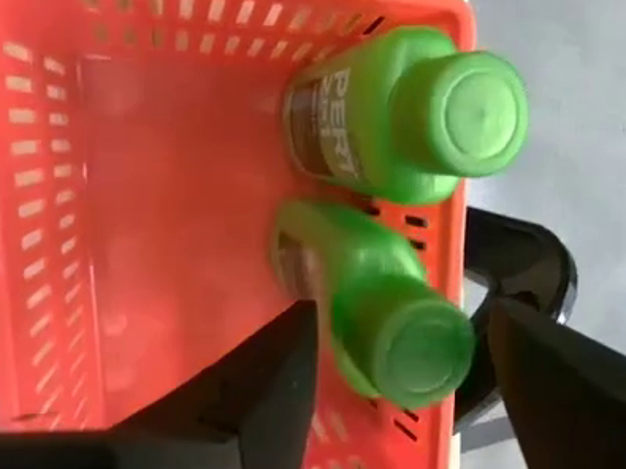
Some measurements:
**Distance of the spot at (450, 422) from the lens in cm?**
15.5 cm

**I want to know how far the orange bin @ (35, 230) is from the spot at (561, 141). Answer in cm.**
130.8 cm

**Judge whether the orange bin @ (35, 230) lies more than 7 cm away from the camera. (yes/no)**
yes

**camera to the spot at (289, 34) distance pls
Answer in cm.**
14.5 cm

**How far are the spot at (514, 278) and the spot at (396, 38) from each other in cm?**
10.9 cm

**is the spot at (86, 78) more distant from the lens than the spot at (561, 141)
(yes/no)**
no

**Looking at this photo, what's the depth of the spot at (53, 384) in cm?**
13.6 cm

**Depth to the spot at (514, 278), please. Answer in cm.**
18.0 cm

